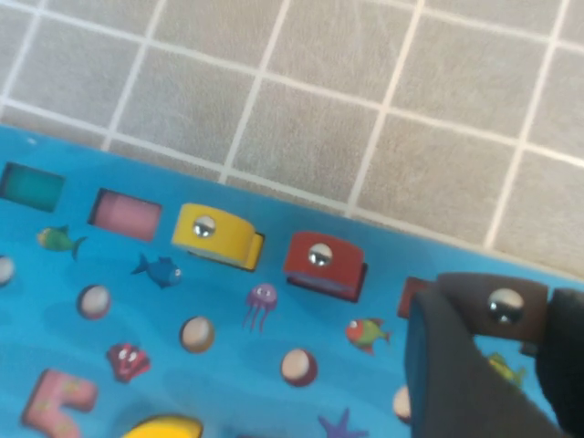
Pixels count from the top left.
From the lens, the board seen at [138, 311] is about 0.191 m away.
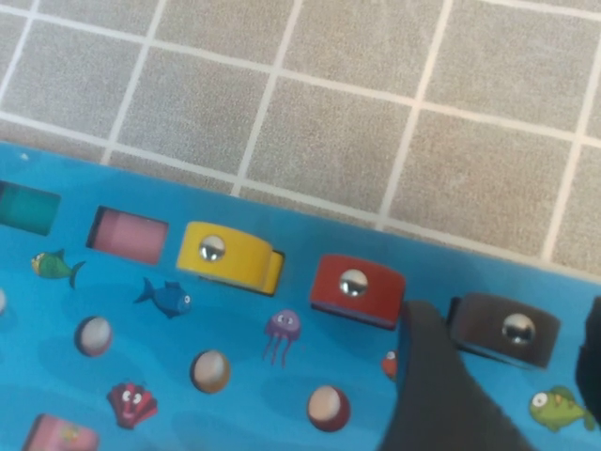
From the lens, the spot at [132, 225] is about 0.181 m away.
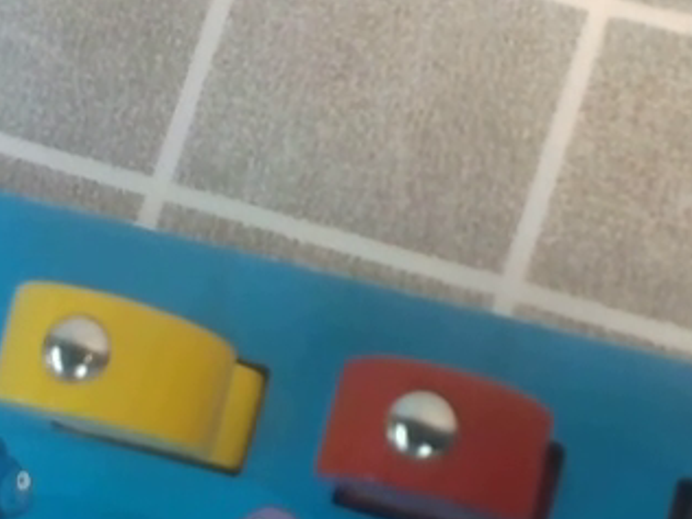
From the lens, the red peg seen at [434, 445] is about 0.127 m away.
